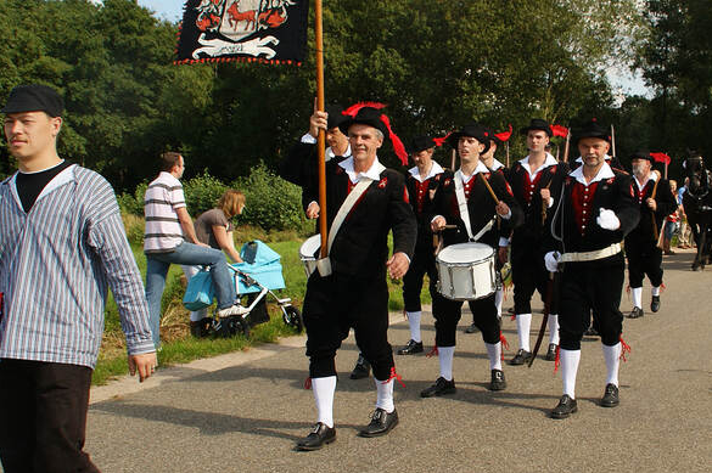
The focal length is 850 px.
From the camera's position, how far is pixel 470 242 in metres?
7.16

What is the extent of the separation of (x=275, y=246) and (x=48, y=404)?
1889 cm

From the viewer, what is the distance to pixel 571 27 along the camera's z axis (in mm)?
45662

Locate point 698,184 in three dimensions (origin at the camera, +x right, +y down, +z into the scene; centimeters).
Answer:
(694, -107, 1732)

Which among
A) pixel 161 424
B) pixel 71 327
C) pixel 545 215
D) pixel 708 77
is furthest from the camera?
pixel 708 77

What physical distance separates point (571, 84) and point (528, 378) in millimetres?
42040

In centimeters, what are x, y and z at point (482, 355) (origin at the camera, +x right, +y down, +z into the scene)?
(128, 120, 865)

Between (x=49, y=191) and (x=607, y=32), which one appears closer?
(x=49, y=191)

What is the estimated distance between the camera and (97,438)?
18.7 ft

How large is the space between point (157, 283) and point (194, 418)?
9.20ft

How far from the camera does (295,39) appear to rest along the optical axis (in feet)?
20.4

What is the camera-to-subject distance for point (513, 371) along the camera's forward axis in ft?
25.7

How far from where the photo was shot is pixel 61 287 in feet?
11.2

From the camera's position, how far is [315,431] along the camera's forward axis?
5.54m

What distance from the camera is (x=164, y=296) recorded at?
1101 cm

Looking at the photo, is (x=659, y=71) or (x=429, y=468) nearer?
(x=429, y=468)

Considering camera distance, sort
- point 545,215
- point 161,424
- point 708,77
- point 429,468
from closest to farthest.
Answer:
point 429,468 < point 161,424 < point 545,215 < point 708,77

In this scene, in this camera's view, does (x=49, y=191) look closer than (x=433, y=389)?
Yes

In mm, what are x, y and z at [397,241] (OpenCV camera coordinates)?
(276, 32, 5683)

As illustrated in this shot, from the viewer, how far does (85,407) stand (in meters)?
3.46

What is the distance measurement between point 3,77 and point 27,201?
169 feet

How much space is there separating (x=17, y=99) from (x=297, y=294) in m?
8.50

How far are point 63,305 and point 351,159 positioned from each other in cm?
297
